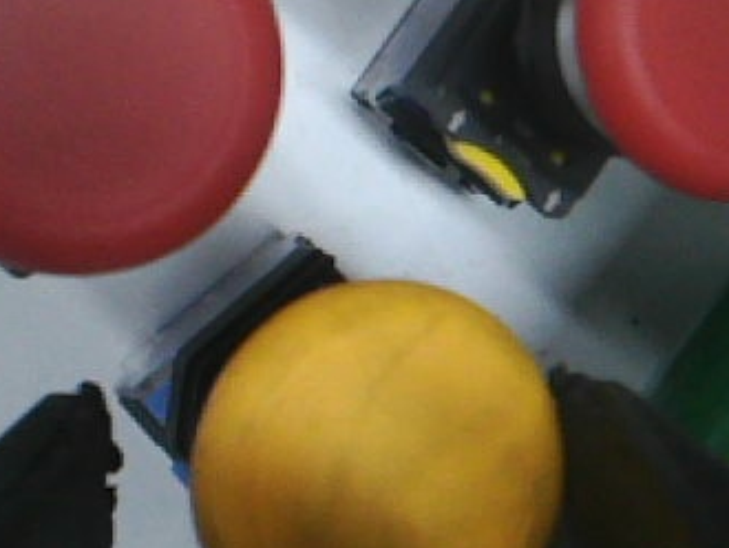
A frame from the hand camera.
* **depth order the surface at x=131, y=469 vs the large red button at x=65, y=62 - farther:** surface at x=131, y=469
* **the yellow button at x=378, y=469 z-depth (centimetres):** 11
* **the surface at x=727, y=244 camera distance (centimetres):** 21
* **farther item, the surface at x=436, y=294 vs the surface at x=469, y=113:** surface at x=469, y=113
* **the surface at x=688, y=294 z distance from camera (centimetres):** 20
